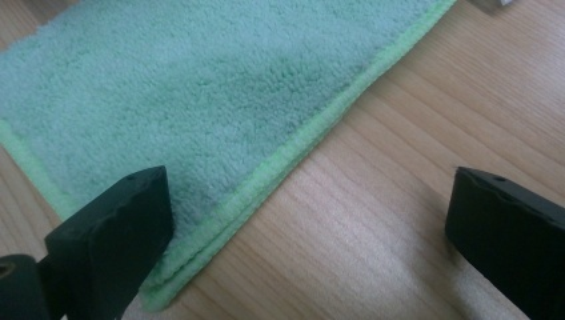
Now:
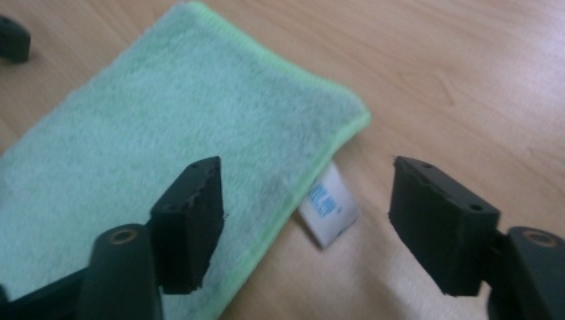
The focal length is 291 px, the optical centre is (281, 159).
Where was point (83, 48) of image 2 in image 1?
out of view
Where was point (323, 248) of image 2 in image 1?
[495, 16]
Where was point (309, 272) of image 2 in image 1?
[486, 29]
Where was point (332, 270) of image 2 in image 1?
[507, 29]
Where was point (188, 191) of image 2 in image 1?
on the gripper
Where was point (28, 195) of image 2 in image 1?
out of view
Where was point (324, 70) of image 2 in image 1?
out of view
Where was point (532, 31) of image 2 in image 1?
out of view
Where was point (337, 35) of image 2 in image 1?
out of view
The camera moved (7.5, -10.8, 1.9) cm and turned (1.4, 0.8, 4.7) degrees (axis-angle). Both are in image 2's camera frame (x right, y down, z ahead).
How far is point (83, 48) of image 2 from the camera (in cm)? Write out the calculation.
Match in image 1: out of view, so can't triangulate
Depth ≈ 17.4 cm
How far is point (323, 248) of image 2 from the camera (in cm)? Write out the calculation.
Match in image 1: (495, 16)
Lens distortion: small
Corrected for the turn = (495, 16) rotated by (-1.4, -0.8, -4.7) degrees = (474, 10)
Parallax in y = 10 - 248 = -238 px
Pixels from centre = 10 - 159 = -149 px
Depth = (focal length · move down - pixels from centre · move ahead) / parallax = (291 · (-10.8) - (-149) · 1.9) / (-238) = (-3142.8 - (-283.1)) / (-238) = -2859.7 / (-238) = 12.0 cm
